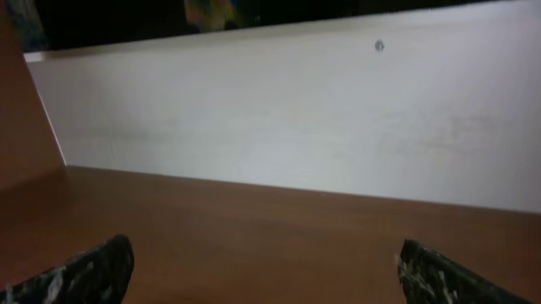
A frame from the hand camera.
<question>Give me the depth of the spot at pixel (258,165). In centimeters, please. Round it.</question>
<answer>It's about 72cm away.</answer>
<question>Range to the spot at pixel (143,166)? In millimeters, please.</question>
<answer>Estimated at 862mm.</answer>
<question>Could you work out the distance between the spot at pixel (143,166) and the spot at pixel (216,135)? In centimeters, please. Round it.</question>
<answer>Straight line: 30cm.</answer>
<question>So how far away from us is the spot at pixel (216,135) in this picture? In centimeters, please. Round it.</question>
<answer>About 73cm.</answer>
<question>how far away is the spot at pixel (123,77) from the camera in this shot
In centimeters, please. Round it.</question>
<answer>It's about 77cm away.</answer>
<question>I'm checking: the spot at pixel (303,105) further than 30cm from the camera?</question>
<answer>yes</answer>
